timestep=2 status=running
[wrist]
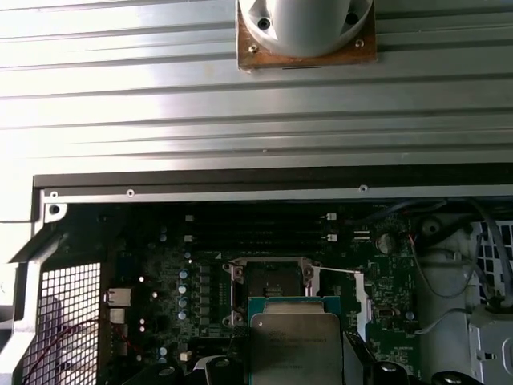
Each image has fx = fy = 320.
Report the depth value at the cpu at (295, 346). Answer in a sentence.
The depth is 0.154 meters.
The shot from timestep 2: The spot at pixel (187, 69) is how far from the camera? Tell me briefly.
Approximately 0.377 meters.
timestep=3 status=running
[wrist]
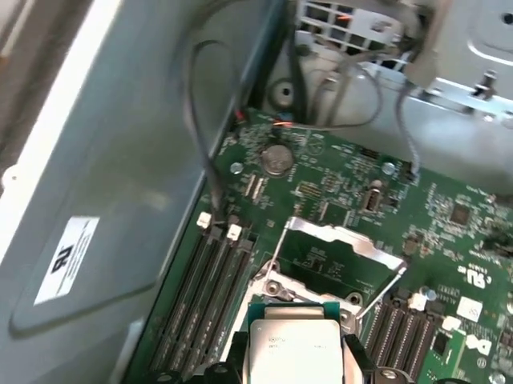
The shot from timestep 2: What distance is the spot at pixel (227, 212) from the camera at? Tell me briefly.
About 0.336 meters from the camera.
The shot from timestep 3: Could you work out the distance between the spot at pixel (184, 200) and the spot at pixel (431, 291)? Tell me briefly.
Looks like 0.160 meters.
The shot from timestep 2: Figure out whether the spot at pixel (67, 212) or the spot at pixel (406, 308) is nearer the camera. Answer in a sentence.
The spot at pixel (67, 212) is closest.
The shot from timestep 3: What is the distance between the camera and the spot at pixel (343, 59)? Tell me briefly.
Around 0.231 meters.
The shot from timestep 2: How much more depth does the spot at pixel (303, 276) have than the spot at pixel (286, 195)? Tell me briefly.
0.133 meters behind.
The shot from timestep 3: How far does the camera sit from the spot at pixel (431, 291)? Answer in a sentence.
I'd estimate 0.189 meters.
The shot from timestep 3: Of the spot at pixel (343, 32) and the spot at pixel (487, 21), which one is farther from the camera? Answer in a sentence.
My answer is the spot at pixel (343, 32).
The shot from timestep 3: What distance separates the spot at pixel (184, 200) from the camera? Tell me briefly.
Close to 0.199 meters.
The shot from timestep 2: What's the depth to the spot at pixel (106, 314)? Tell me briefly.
0.307 meters, roughly.
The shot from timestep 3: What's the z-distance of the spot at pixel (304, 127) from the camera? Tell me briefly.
Estimated at 0.197 meters.
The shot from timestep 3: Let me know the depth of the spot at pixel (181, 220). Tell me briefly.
Somewhere near 0.208 meters.
